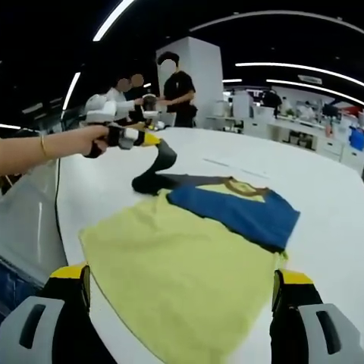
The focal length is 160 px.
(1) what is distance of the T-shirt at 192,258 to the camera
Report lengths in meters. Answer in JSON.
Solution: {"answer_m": 0.240}
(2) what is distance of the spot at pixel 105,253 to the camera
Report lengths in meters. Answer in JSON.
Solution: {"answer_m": 0.254}
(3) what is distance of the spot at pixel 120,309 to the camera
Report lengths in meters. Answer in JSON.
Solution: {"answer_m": 0.160}
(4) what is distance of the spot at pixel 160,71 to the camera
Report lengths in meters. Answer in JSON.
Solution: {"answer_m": 2.919}
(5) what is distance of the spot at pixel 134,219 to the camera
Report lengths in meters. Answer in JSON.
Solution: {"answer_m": 0.339}
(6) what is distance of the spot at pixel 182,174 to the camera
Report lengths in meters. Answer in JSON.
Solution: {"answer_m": 0.530}
